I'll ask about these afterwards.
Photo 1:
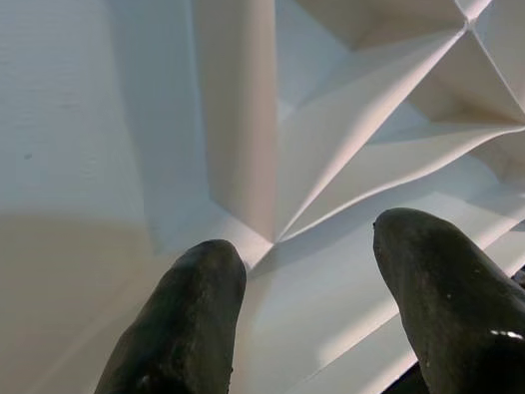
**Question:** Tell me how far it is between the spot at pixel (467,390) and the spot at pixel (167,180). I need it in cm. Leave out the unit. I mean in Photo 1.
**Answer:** 8.0

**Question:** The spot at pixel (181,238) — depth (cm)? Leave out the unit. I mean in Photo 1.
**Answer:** 11.4

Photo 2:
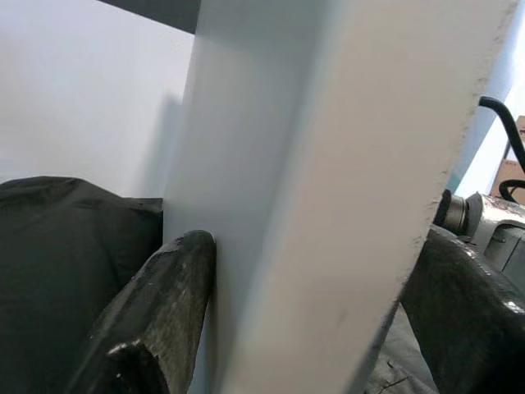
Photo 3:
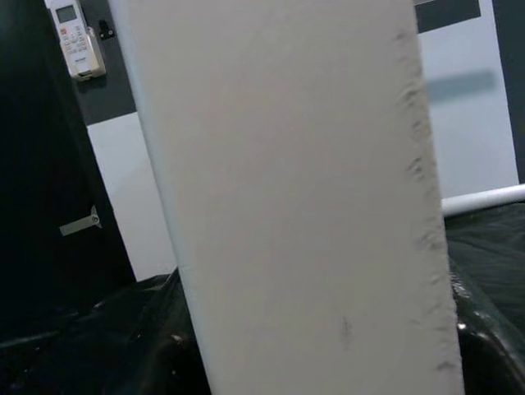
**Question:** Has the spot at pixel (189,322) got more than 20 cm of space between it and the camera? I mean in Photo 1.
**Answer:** No.

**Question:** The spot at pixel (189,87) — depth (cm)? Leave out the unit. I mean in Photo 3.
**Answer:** 4.9

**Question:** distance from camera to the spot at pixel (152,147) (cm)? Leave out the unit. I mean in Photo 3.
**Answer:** 5.4

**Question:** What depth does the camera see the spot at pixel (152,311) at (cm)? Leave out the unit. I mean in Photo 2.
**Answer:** 6.1

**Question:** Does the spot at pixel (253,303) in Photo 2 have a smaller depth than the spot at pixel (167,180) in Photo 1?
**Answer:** Yes.

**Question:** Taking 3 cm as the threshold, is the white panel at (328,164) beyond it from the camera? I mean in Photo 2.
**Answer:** Yes.

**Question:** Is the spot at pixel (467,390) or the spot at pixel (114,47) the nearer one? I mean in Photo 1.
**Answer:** spot at pixel (467,390)

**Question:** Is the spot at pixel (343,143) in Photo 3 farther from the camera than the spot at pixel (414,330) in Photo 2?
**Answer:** No.

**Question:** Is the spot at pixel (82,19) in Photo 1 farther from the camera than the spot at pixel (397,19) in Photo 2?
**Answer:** Yes.

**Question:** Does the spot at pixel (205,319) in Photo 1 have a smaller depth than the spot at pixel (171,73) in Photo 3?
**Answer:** No.

